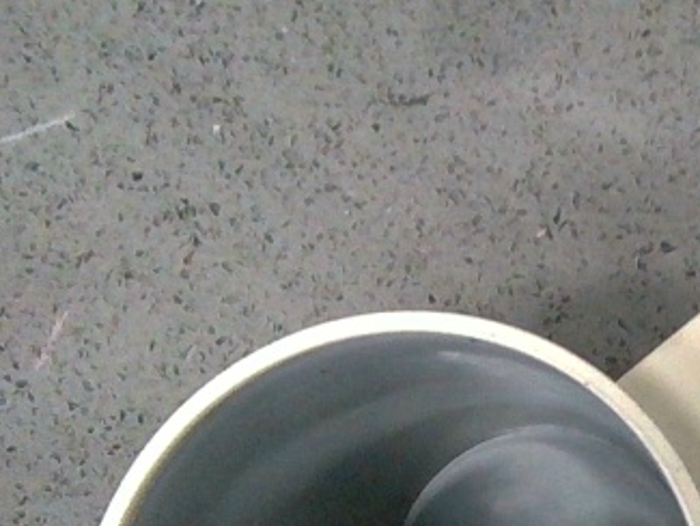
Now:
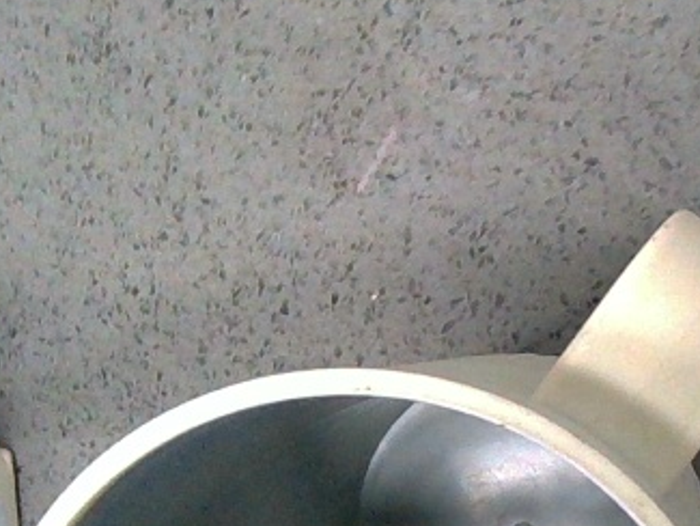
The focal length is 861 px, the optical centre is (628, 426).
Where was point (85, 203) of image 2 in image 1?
out of view
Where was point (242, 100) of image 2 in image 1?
out of view
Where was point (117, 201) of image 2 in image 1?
out of view
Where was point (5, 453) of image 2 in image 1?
out of view
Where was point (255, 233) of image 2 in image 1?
out of view
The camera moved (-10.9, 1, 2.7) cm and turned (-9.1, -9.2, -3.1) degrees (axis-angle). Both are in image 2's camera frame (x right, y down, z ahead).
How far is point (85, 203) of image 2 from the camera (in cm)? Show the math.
Same point in image 1: out of view, so can't triangulate
Estimated depth ≈ 24.7 cm
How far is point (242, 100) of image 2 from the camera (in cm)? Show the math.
Same point in image 1: out of view, so can't triangulate
Estimated depth ≈ 23.2 cm
